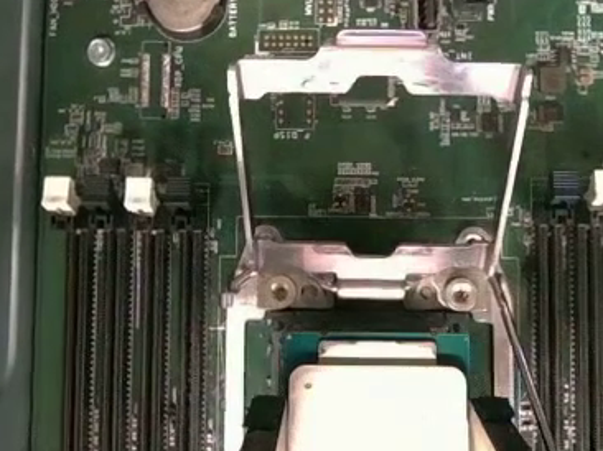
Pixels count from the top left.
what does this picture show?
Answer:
a close-up from above of a green circuit board with a metal-framed cpu socket, a processor with a silvery top, and rows of dark memory slots on both sides.
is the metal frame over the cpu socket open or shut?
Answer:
flipped open
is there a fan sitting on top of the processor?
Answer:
no, there's no fan on it.
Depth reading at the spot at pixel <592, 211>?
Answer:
16.6 cm.
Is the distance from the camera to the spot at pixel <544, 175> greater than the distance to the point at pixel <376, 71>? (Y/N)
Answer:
Y.
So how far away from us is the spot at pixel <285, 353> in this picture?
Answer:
16.5 cm.
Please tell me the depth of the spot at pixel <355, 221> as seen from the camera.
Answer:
17.6 cm.
